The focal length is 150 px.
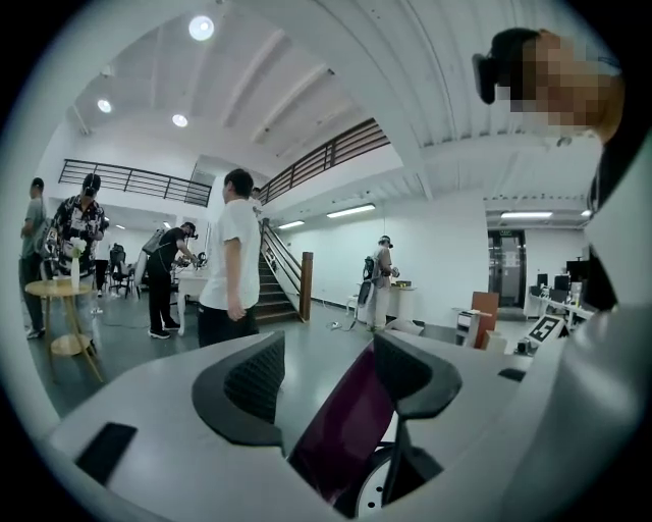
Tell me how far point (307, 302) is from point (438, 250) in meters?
2.602

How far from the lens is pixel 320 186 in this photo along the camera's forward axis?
274.4 centimetres

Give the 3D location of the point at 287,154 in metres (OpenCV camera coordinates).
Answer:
(-1.912, -4.717, 6.039)

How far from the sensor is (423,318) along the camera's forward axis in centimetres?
251.8

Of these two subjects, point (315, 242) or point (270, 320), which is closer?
point (270, 320)

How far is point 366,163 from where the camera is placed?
2098 millimetres

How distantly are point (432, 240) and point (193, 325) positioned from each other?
422.9 cm

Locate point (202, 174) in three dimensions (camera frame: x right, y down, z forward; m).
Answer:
(-5.209, -3.420, 4.719)

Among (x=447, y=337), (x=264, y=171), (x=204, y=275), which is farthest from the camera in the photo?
(x=264, y=171)

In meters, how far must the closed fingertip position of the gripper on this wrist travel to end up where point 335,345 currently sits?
2.128

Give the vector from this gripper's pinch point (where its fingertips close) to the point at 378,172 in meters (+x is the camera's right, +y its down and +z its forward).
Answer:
(0.680, -1.278, 1.860)

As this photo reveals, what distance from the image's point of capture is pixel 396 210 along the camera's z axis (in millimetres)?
3028

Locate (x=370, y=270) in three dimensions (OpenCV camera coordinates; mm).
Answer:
(673, 202, 2519)

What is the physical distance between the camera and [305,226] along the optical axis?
4.865 meters

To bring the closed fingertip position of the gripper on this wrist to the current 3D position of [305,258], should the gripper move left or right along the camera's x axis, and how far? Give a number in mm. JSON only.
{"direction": "left", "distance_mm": 466}

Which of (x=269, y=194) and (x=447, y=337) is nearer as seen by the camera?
(x=447, y=337)

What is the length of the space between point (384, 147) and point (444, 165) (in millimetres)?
943

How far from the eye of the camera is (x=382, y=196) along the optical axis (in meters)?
3.060

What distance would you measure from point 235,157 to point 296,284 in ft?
19.329

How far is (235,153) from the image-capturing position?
16.082 feet

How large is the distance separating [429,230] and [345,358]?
258.4 cm

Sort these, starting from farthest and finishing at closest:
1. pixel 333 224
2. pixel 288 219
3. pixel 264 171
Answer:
pixel 264 171
pixel 288 219
pixel 333 224

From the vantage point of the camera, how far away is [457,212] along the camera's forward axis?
2.256 meters

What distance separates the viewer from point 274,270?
12.082 feet

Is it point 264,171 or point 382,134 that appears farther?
point 264,171

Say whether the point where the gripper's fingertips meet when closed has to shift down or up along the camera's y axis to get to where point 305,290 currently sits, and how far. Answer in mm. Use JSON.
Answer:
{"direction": "down", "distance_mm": 520}

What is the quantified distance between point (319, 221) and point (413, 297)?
322.3cm
